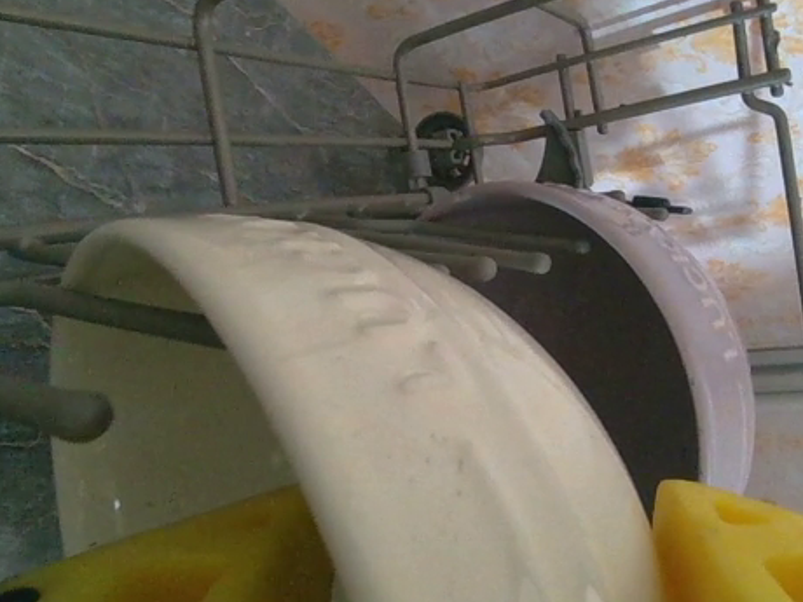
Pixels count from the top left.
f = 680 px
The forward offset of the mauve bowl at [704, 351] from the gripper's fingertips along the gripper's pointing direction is 2 inches.
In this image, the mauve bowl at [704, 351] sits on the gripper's right.
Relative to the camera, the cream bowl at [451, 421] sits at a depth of 2 inches.
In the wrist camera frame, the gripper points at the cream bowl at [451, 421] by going up.
